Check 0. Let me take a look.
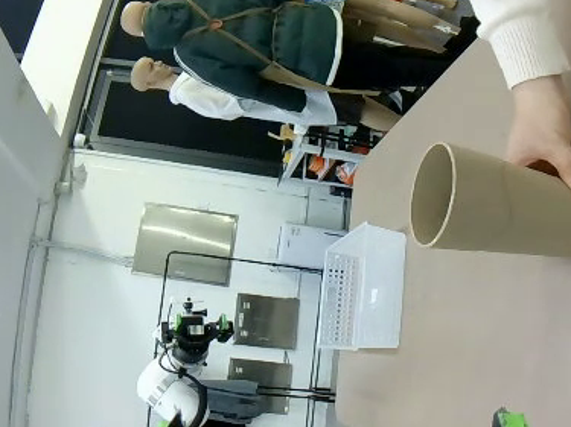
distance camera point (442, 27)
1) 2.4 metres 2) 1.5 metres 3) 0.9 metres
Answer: 1
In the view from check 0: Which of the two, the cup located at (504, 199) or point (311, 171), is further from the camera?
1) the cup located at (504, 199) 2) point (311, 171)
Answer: 2
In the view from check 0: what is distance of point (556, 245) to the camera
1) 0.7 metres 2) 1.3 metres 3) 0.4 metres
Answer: 3
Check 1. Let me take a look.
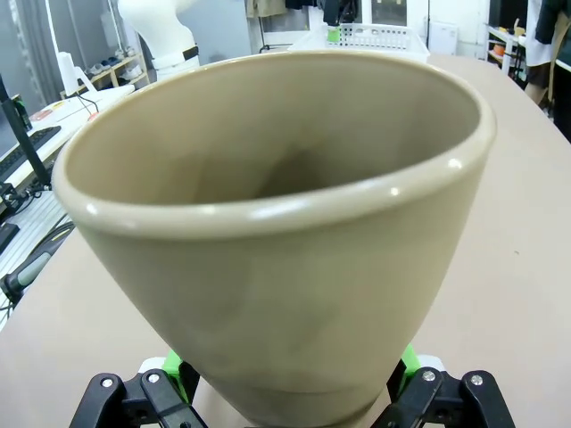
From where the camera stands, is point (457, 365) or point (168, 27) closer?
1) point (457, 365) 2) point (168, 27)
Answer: 1
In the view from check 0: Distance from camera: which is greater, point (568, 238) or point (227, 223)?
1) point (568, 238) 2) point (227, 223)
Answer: 2
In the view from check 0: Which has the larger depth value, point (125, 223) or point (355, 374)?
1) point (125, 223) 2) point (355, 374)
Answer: 1
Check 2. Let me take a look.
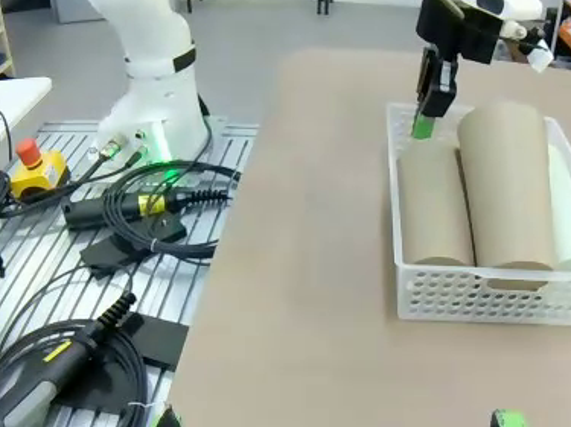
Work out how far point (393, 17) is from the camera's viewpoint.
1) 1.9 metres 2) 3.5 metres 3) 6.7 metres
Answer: 2
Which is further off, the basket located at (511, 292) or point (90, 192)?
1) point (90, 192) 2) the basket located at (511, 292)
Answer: 1
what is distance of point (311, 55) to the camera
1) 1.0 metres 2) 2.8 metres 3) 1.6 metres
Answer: 1
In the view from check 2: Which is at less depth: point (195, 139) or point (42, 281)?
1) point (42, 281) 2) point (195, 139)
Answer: 1
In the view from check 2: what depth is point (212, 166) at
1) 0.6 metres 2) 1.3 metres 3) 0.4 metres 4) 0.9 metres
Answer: 4
